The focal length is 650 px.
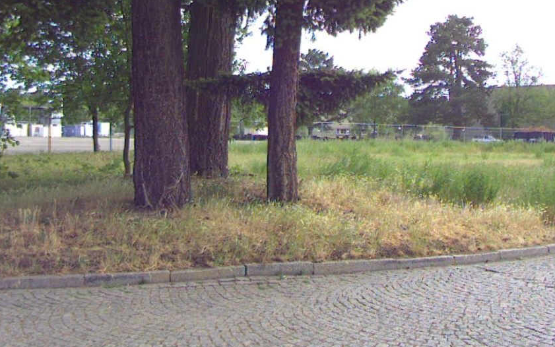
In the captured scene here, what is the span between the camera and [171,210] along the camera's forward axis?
28.5 ft

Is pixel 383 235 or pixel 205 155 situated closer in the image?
pixel 383 235

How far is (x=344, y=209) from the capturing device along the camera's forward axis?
10163 mm

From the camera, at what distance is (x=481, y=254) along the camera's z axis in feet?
29.3

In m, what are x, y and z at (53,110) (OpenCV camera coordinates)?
(-10.70, -2.88, 30.05)

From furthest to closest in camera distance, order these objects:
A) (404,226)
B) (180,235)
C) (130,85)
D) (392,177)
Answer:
(392,177), (404,226), (130,85), (180,235)

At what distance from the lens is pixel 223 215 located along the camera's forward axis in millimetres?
8579

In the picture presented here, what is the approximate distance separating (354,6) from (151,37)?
2602mm

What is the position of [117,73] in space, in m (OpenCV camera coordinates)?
(-3.62, -2.16, 14.24)

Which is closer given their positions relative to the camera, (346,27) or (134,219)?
(134,219)

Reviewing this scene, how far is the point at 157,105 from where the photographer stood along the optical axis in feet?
27.8

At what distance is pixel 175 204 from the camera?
28.7 feet

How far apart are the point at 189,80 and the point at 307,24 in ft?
9.16

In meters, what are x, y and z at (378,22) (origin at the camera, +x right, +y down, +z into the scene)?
(1.59, -2.34, 10.47)

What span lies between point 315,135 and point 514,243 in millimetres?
34809

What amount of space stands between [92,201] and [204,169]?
10.4ft

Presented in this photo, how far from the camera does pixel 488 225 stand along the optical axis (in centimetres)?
991

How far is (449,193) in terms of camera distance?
1328cm

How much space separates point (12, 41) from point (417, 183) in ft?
30.7

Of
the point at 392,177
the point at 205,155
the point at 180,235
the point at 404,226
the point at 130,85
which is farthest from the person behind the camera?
the point at 392,177

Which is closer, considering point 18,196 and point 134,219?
point 134,219

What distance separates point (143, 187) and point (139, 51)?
69.0 inches

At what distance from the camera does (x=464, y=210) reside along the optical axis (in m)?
11.3
